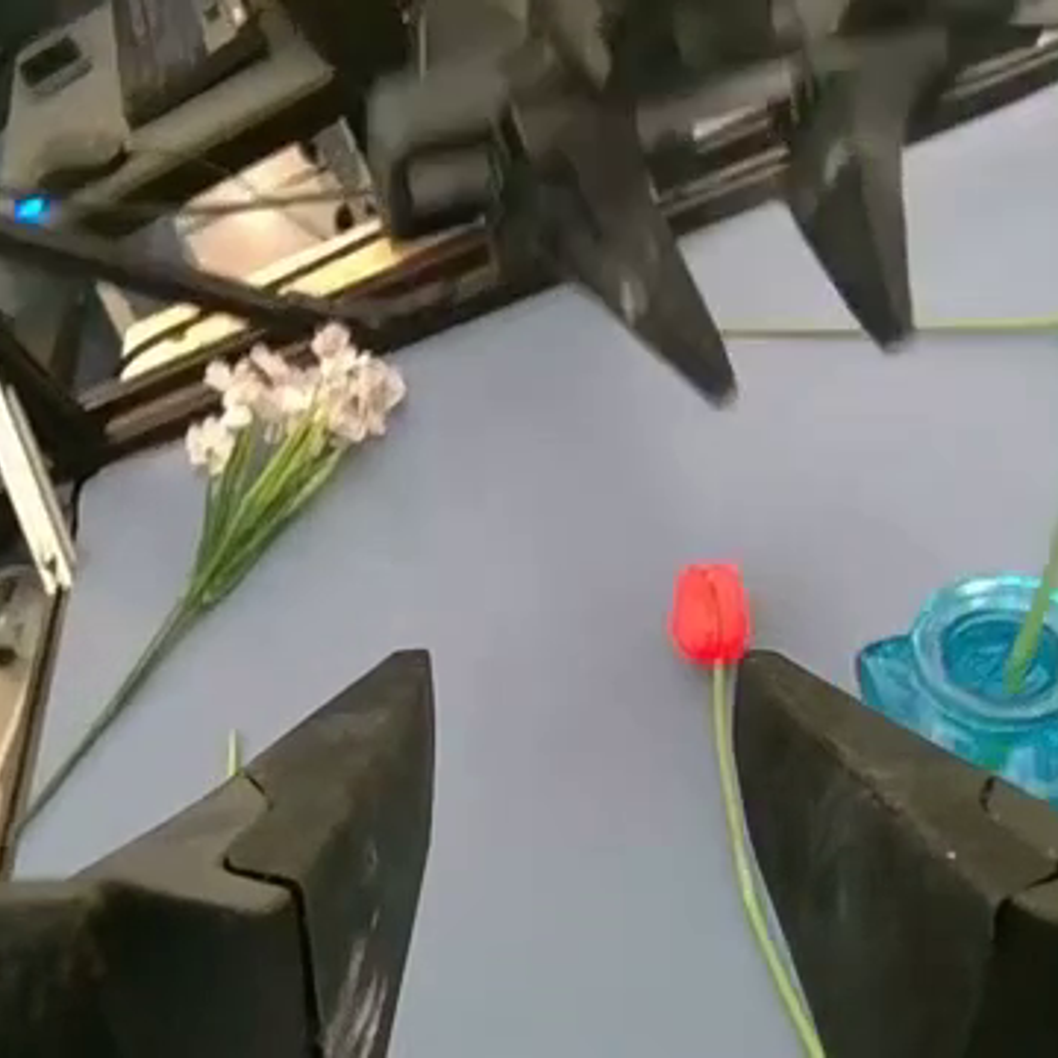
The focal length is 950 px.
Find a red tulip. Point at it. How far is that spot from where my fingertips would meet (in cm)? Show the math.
Where the fingertips would meet: pixel (592, 695), depth ≈ 10.9 cm
Red tulip: pixel (709, 621), depth ≈ 41.3 cm
Ahead = object depth − fingertip depth = 41.3 − 10.9 = 30.4 cm
Right of the fingertips ≈ 8.0 cm
Down from the fingertips ≈ 2.0 cm
Total distance = √(ahead² + right² + down²) = √(30.4² + 8.0² + 2.0²) = 31.5 cm
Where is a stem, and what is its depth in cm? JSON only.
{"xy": [186, 615], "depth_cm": 57.4}
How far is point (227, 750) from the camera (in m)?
0.50
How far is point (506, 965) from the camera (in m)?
0.37
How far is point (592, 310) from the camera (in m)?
0.62
